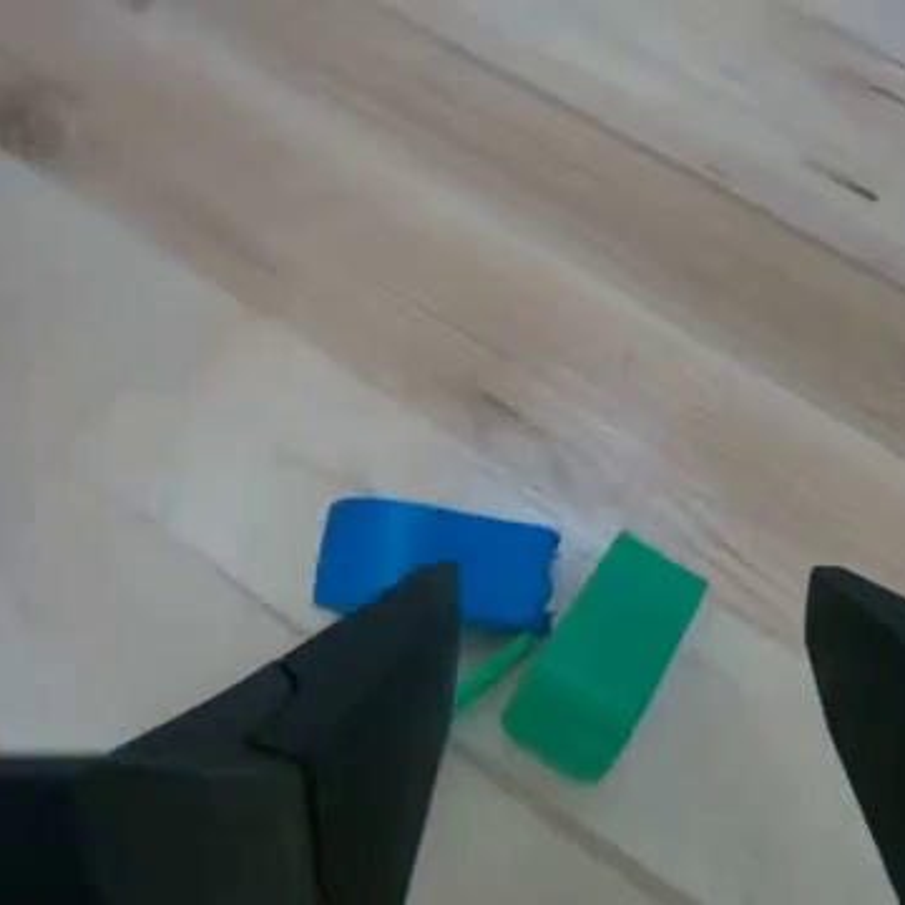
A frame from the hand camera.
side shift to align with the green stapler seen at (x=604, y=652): 0.4 cm left
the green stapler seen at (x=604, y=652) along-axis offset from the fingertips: 0.9 cm
